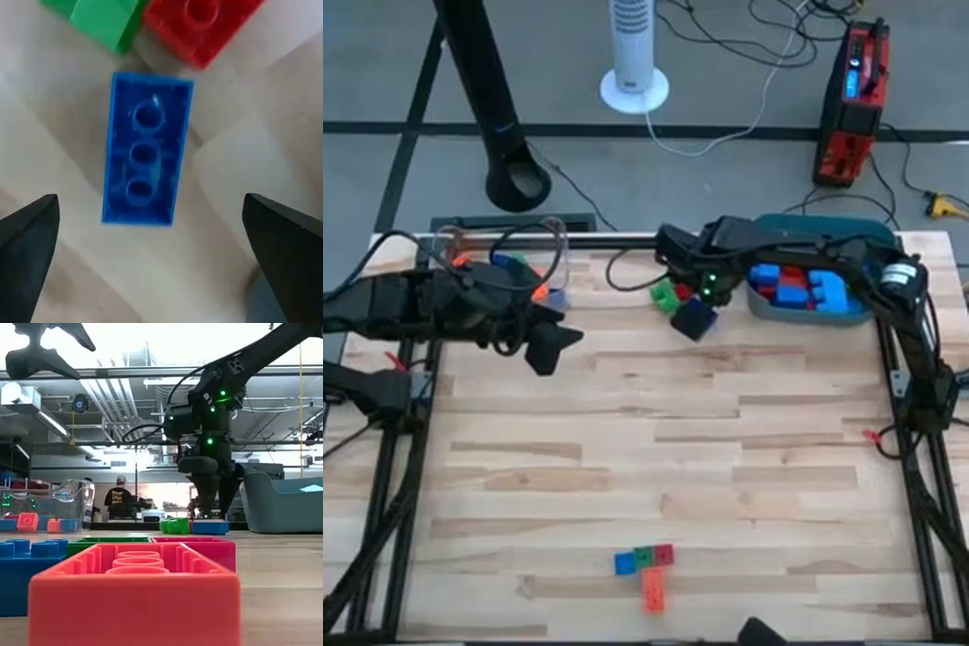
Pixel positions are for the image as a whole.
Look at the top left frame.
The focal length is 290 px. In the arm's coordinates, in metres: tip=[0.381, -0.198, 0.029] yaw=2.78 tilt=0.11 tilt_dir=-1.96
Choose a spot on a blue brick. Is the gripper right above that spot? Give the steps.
Blue brick: at (146, 149)
Going straight down, the gripper lands at: (154, 192)
Error right in the picture ≈ -0.004 m
Error up in the picture ≈ 0.019 m
Picture right, in the arm's axes = (cos(yaw), sin(yaw)) = (cos(2.78), sin(2.78)) = (-0.935, 0.354)
Picture up, in the arm's axes = (-sin(yaw), cos(yaw)) = (-0.354, -0.935)
Move = error right × picture right + error up × picture up = -0.004 × (-0.935, 0.354) + 0.019 × (-0.354, -0.935) = (-0.003, -0.019) m
Target = tip + move = (0.381, -0.198) + (-0.003, -0.019) = (0.378, -0.217) m
Length of the move = √((-0.003)² + (-0.019)²) = 0.019 m
Lined up (within 0.02 m)? 0.019 < 0.02, so yes
